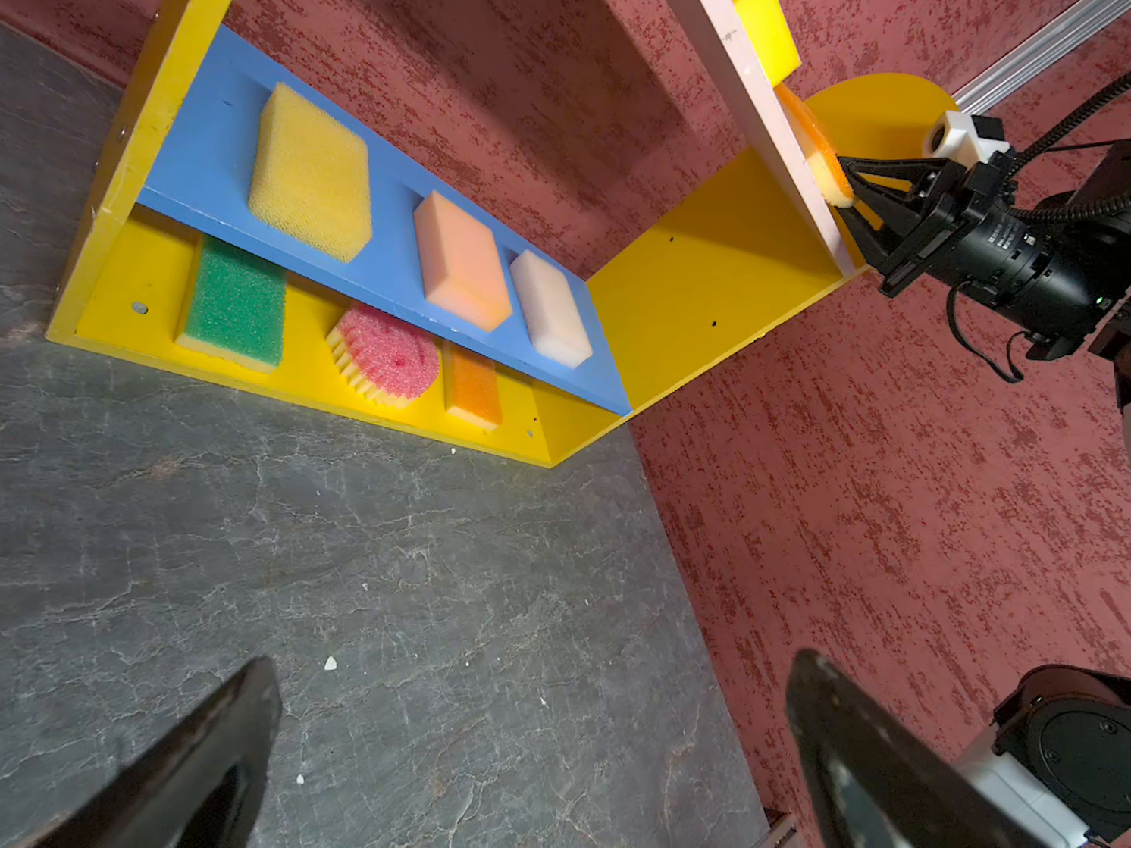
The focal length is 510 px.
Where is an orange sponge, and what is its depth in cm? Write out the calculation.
Pixel: (465, 287)
Opposite edges: (443, 197), (474, 324)
Apparent size = √((474 − 443)² + (324 − 197)²) = 131 px
Physical size ≈ 11.1 cm
Distance from the camera = focal length × physical size / apparent size = 510 × 11.1 / 131 = 43.2 cm
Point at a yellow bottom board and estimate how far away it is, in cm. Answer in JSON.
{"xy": [132, 312], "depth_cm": 36.4}
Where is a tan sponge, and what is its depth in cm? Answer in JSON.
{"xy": [308, 198], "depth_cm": 31.8}
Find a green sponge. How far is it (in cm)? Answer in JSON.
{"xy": [233, 319], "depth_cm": 40.0}
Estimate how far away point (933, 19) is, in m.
0.640
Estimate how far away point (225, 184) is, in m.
0.309
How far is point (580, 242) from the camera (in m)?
0.795
